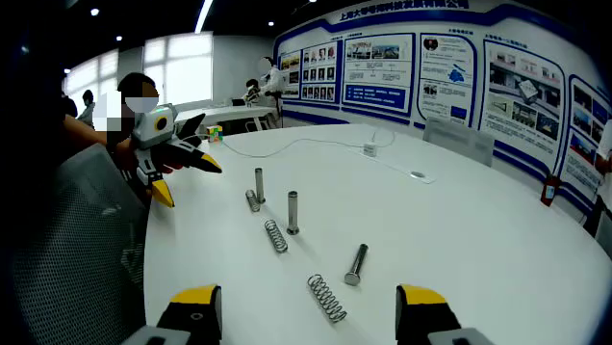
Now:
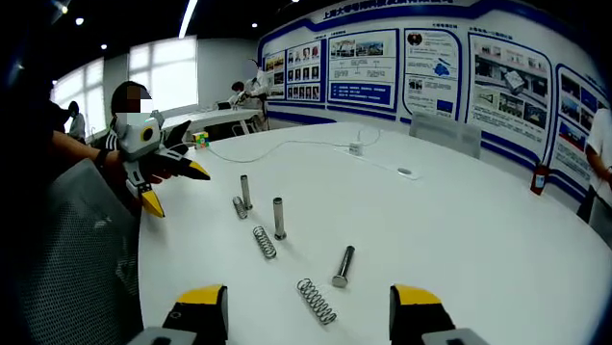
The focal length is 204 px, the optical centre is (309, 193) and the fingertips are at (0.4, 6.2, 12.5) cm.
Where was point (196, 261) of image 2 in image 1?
[204, 253]
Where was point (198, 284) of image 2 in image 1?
[197, 282]
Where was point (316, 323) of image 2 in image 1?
[325, 320]
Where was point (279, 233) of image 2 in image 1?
[292, 228]
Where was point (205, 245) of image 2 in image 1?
[214, 237]
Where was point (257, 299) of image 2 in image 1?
[265, 294]
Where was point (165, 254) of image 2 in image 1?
[172, 245]
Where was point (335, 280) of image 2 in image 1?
[347, 278]
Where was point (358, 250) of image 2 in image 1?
[370, 248]
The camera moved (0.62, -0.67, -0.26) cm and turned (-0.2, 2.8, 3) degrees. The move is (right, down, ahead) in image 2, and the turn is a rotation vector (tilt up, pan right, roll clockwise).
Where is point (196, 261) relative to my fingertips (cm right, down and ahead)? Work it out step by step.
Match in image 1: (204, 253)
Lens distortion: too large to triangulate
Depth ~ 21.6 cm
Right of the camera ~ -14.0 cm
Down from the camera ~ 8.5 cm
From the fingertips = (right, down, depth) - fingertips = (-14.0, 8.5, 21.6) - (0.4, 6.2, 12.5) = (-14.4, 2.3, 9.1) cm
Is that point where the fingertips would close? no
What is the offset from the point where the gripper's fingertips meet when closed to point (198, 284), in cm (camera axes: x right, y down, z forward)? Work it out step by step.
Match in image 1: (197, 282)
Lens distortion: too large to triangulate
Depth ~ 18.6 cm
Right of the camera ~ -12.3 cm
Down from the camera ~ 10.2 cm
From the fingertips = (right, down, depth) - fingertips = (-12.3, 10.2, 18.6) - (0.4, 6.2, 12.5) = (-12.7, 4.0, 6.1) cm
Is that point where the fingertips would close? no
